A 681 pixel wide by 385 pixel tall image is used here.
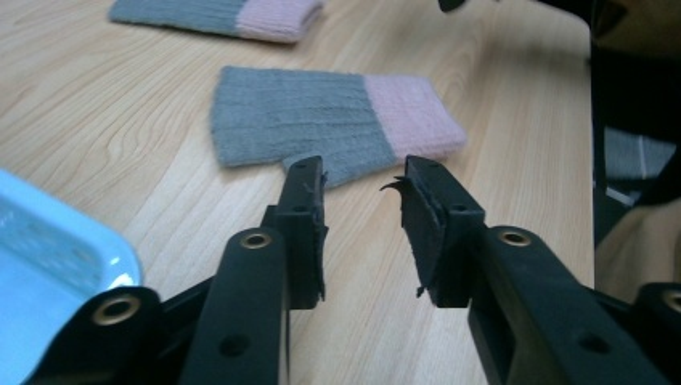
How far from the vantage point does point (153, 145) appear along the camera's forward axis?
202 millimetres

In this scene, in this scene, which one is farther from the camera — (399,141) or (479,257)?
(399,141)

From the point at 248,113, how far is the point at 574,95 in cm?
30.2

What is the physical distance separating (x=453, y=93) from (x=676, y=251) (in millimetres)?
184

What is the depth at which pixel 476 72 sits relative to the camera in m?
0.317

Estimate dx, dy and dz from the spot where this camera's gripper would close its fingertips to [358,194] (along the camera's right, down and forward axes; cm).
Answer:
(0.1, -0.5, 9.6)

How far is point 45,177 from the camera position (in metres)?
0.176

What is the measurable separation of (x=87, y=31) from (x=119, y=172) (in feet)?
0.460

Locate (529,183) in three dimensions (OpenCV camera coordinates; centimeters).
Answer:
(13.3, -0.6, 24.2)

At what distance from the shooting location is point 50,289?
0.144 metres

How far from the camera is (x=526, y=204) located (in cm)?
23.0

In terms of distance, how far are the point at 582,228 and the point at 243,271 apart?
240 millimetres

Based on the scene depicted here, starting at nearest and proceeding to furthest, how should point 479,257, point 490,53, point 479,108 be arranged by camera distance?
point 479,257 → point 479,108 → point 490,53

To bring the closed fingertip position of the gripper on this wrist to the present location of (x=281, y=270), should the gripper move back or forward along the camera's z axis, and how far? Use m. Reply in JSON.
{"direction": "back", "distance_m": 0.048}

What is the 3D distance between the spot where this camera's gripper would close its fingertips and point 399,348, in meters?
0.083

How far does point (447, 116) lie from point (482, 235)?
0.180m

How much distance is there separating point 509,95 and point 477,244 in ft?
0.909

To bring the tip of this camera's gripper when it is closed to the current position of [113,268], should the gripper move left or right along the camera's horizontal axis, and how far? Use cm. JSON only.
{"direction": "left", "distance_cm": 6.5}

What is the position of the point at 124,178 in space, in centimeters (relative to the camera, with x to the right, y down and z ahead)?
(-11.5, -0.7, 18.5)

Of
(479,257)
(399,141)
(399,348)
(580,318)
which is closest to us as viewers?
(580,318)

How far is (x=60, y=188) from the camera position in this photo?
0.572ft

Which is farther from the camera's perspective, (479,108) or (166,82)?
(479,108)

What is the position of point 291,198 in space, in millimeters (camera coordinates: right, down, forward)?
(-12, 2, 85)

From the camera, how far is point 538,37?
38.9 cm

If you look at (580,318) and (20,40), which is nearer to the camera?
(580,318)

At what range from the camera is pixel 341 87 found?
0.800 ft

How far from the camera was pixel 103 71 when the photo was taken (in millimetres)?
230
